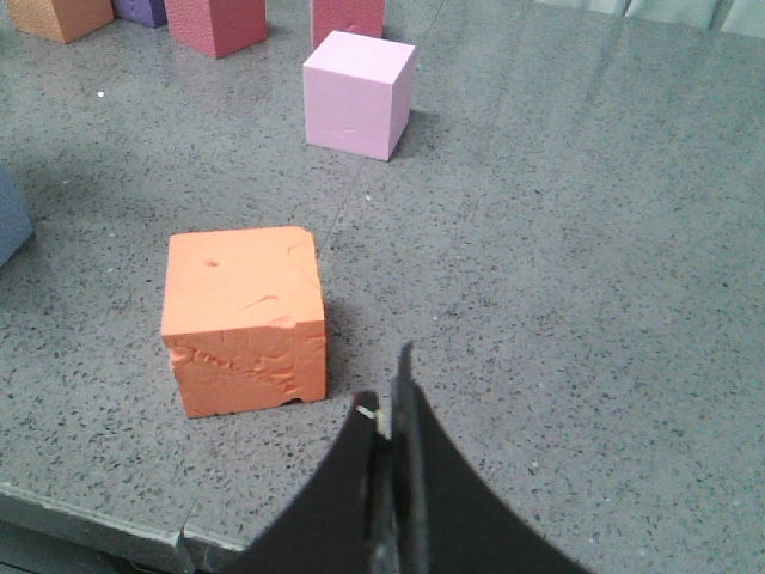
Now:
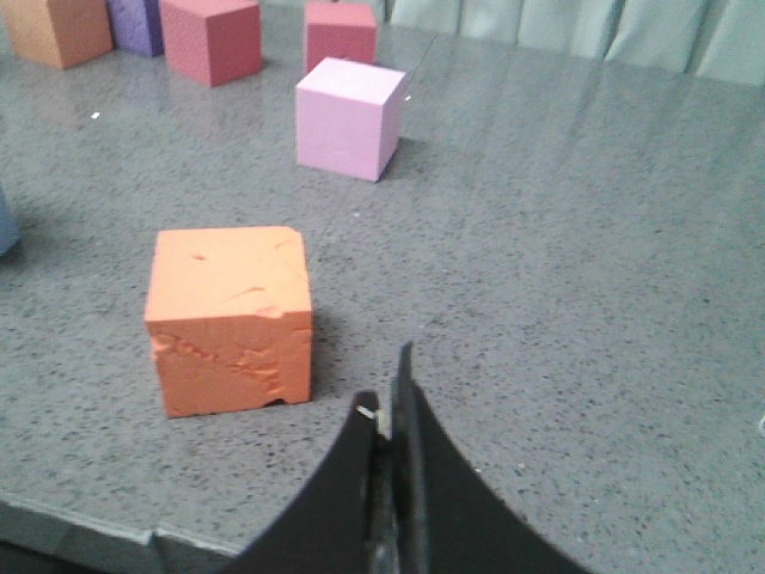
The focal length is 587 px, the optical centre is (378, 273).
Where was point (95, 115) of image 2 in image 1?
[100, 94]
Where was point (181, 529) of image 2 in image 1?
[206, 530]
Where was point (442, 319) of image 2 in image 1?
[456, 310]
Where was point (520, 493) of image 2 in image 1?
[533, 492]
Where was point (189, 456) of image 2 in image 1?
[211, 457]
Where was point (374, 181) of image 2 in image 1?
[385, 160]
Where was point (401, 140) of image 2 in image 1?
[412, 113]
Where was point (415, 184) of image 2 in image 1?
[427, 162]
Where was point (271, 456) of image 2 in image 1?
[290, 456]
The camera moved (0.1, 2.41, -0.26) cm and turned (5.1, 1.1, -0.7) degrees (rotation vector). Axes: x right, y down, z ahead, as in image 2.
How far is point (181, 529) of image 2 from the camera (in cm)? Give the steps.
In image 1: (206, 530)
Lens distortion: small
With the camera's turn undone = (206, 530) rotated by (-5.1, -1.1, 0.7) degrees = (182, 594)
Shift in y = 594 - 529 = 65 px
Pixels from centre = 594 - 273 = 321 px
Depth = (focal length × move down - pixels from centre × move ahead) / shift = (587 × 2.41 - 321 × (-0.26)) / 65 = (1414.67 - (-83.46)) / 65 = 1498.13 / 65 = 23.0 cm
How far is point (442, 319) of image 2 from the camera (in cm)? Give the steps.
In image 1: (456, 310)
Lens distortion: small
With the camera's turn undone = (456, 310) rotated by (-5.1, -1.1, 0.7) degrees = (444, 364)
Shift in y = 364 - 319 = 45 px
Pixels from centre = 364 - 273 = 91 px
Depth = (focal length × move down - pixels from centre × move ahead) / shift = (587 × 2.41 - 91 × (-0.26)) / 45 = (1414.67 - (-23.66)) / 45 = 1438.33 / 45 = 32.0 cm
